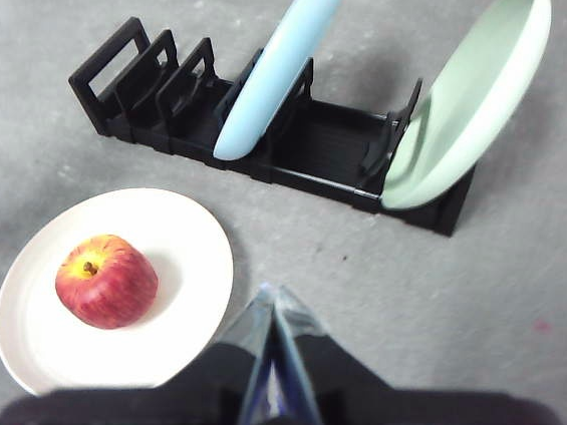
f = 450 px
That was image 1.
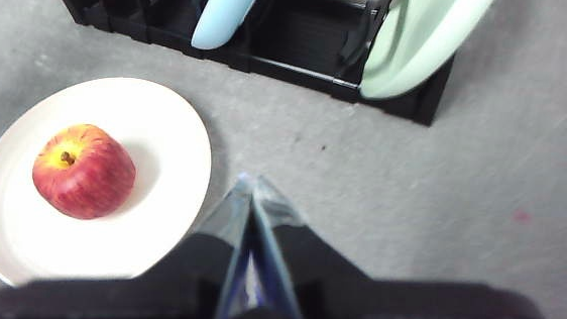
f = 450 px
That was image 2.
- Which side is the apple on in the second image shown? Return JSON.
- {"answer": "left"}
